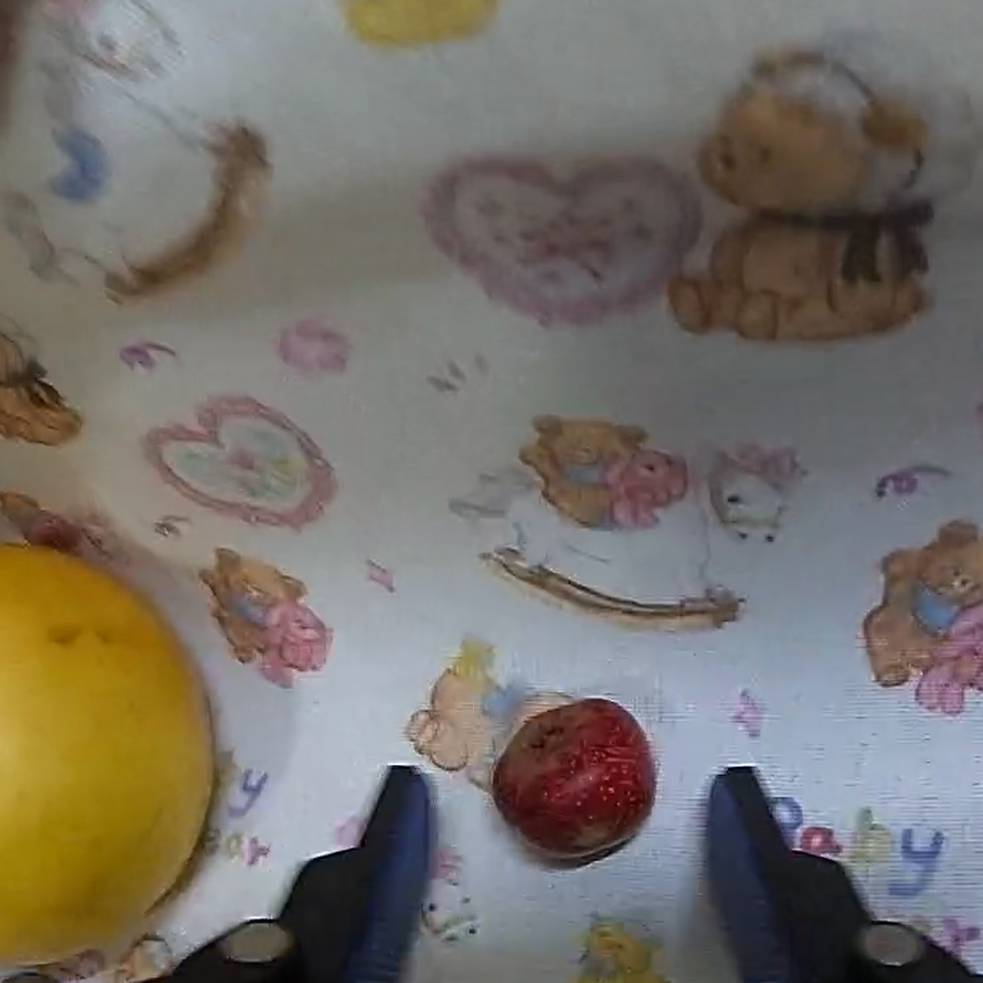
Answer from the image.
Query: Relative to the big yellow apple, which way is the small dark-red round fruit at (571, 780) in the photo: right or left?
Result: right
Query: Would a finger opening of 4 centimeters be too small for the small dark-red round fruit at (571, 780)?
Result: no
